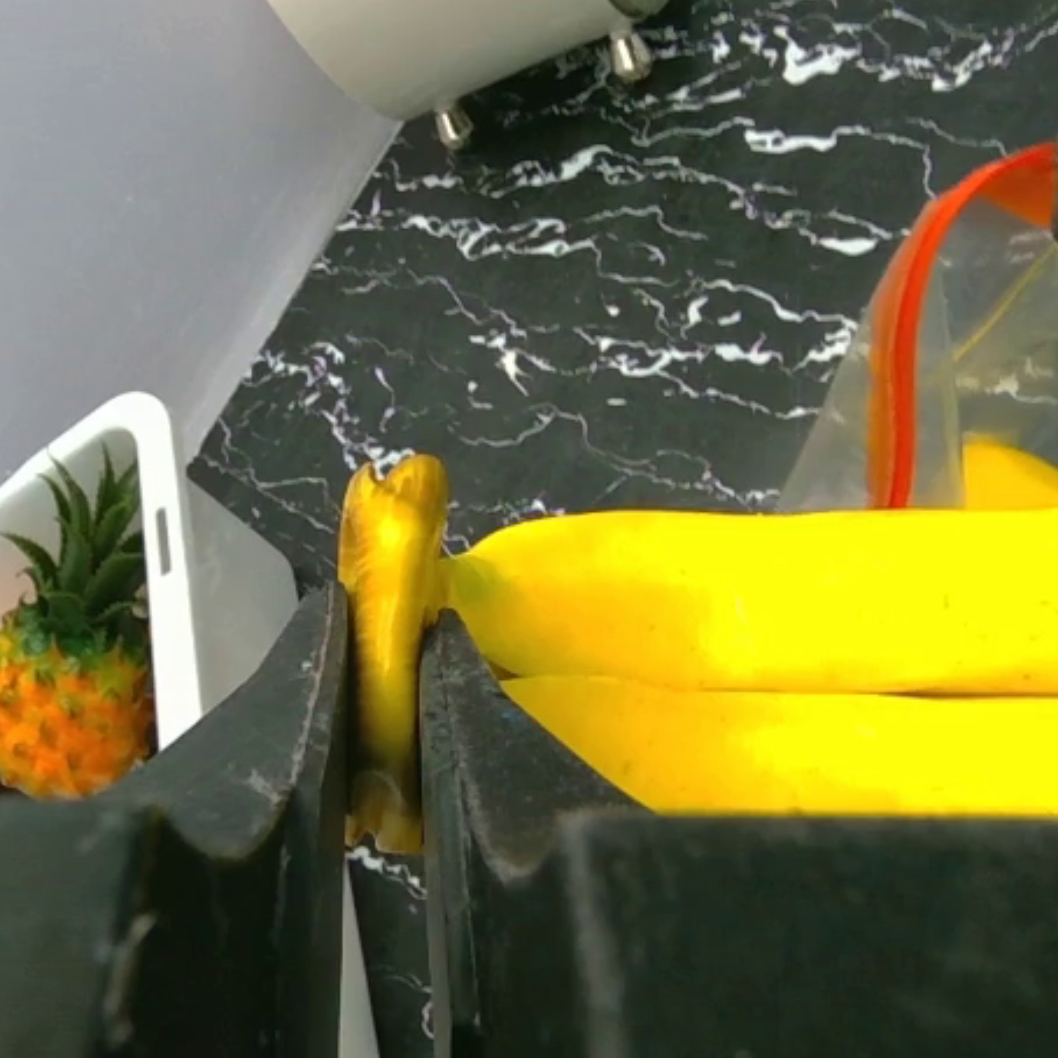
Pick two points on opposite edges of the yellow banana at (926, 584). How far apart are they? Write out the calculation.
Actual size ≈ 3.1 cm
Edges: (926, 511), (926, 690)
Size in pixels = 690 - 511 = 179 px
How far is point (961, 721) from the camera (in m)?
0.158
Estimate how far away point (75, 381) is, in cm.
66.2
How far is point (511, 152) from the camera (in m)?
0.652
